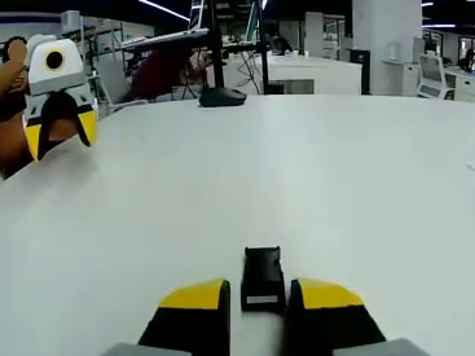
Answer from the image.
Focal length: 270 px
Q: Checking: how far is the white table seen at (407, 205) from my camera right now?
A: 7.6 inches
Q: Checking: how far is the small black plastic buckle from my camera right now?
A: 5.0 inches
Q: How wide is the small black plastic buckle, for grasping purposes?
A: 0.8 inches
